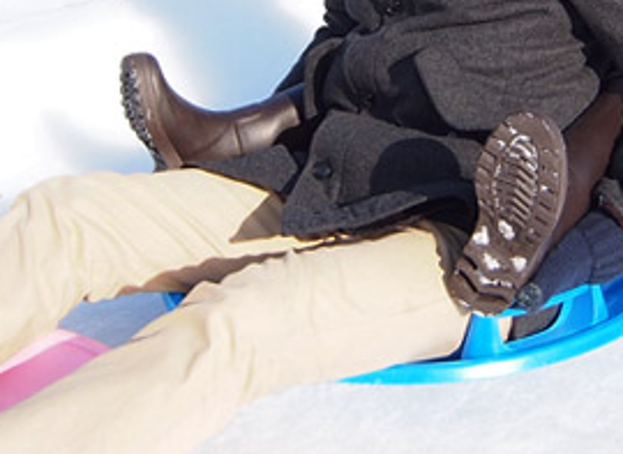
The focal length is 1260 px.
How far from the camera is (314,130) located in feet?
6.33

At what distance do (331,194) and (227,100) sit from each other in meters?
0.98

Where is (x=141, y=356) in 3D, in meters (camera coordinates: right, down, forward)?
(-0.19, 0.14, 1.39)

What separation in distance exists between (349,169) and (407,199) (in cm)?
15

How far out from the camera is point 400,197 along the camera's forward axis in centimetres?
161

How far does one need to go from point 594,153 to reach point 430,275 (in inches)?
9.9

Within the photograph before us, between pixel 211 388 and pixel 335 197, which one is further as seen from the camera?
pixel 335 197

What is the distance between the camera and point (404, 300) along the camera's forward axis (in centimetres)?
156

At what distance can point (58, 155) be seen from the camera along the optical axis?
245 centimetres

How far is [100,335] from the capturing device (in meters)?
1.91

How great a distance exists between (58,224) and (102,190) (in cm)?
8

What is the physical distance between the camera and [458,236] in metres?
1.61

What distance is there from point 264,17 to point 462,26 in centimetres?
133

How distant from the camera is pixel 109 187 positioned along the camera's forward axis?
1672 millimetres

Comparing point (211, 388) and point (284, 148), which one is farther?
point (284, 148)

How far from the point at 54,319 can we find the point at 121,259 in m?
0.13

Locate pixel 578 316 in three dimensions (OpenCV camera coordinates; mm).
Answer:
(383, 131, 1859)

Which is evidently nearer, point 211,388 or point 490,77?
point 211,388

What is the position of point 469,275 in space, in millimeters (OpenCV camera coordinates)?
(188, 59, 1526)

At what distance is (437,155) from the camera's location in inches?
66.1

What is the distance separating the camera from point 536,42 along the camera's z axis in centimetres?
167
